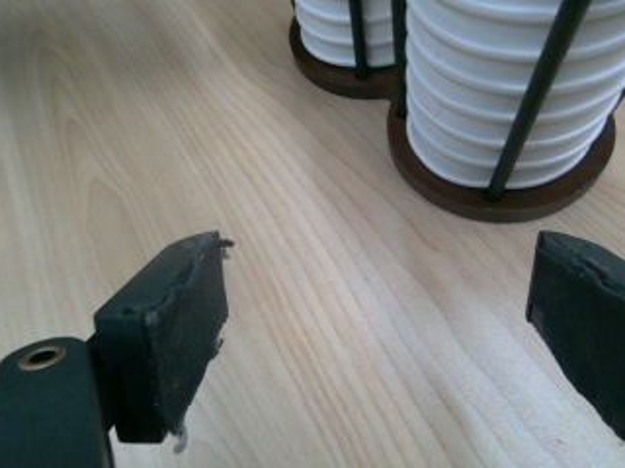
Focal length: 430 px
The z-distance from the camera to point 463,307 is 176 mm.
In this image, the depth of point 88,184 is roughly 251 mm.
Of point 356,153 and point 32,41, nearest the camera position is point 356,153.
